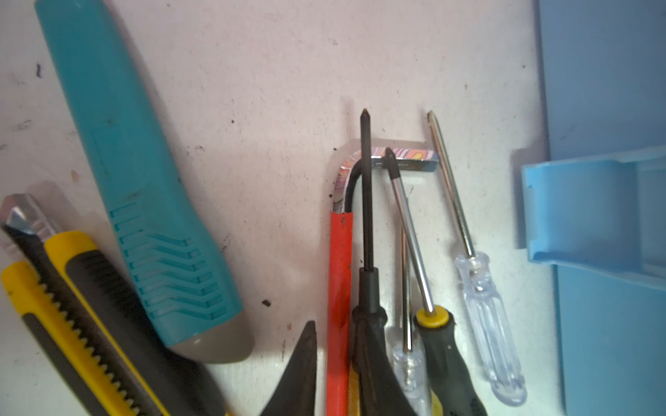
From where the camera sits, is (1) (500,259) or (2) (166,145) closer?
(2) (166,145)

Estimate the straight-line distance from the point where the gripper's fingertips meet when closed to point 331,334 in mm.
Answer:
14

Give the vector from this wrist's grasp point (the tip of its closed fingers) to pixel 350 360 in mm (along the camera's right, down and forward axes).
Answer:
(8, 18, 15)

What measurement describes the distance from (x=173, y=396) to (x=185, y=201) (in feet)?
0.244

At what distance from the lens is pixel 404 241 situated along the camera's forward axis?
0.117 metres

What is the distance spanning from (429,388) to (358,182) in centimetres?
9.8

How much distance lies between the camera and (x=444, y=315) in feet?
0.352

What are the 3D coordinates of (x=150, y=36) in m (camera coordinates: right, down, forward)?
(-0.081, -0.069, 0.102)

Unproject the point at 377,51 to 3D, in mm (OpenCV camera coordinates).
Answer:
(21, -71, 115)

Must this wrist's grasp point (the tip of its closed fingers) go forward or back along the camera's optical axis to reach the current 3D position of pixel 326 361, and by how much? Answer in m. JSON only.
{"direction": "forward", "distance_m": 0.023}

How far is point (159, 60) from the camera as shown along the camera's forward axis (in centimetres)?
10.3

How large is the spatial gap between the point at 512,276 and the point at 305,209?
119 mm

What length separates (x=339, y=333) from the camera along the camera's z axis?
106 mm

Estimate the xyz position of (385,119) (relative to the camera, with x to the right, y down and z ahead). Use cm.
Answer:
(2.5, -4.0, 11.7)

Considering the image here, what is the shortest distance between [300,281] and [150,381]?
0.225 ft

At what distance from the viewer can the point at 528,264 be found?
13.0cm

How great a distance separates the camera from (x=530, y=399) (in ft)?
0.435

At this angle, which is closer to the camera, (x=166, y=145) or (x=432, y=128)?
(x=166, y=145)

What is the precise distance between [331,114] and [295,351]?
0.309 feet

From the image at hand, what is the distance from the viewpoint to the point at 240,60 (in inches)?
4.22

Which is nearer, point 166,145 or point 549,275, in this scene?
point 166,145

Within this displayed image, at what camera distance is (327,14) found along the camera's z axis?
0.111 m

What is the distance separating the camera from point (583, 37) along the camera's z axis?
0.104 m

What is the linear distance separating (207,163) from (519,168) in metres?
0.161

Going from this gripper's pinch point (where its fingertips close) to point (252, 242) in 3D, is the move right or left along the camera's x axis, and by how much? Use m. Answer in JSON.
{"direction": "left", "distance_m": 0.038}
